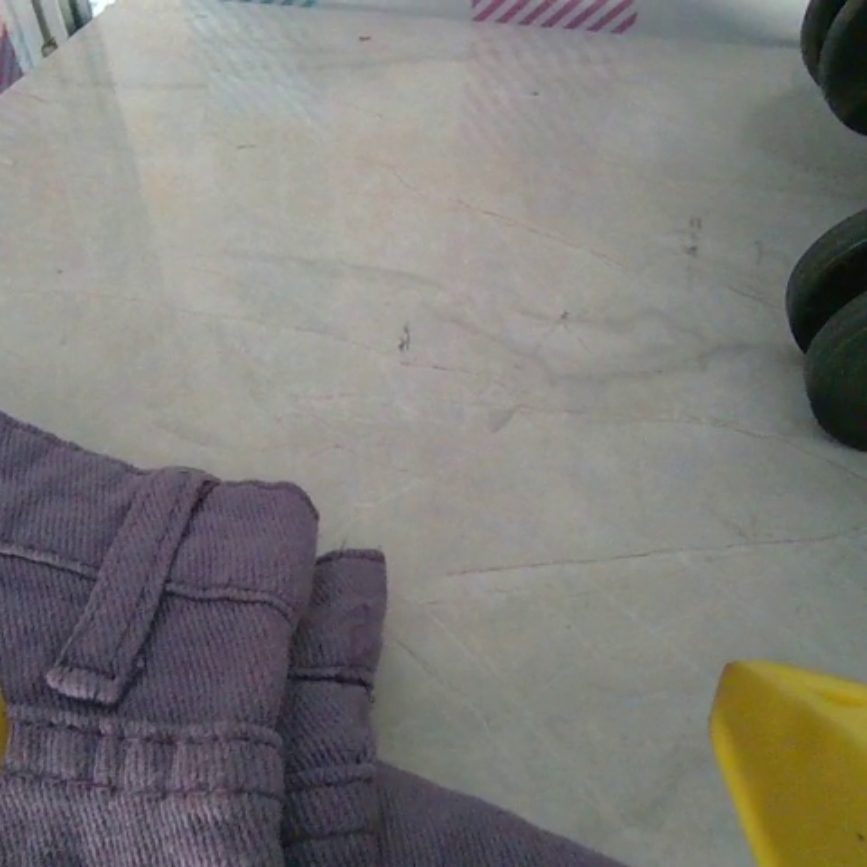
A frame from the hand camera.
In the gripper's forward direction, the gap from the tips to the folded purple ribbed-fabric trousers at (55, 596) measures 0.033 m.
The off-center distance of the folded purple ribbed-fabric trousers at (55, 596) from the gripper centerline is 0.054 m left.
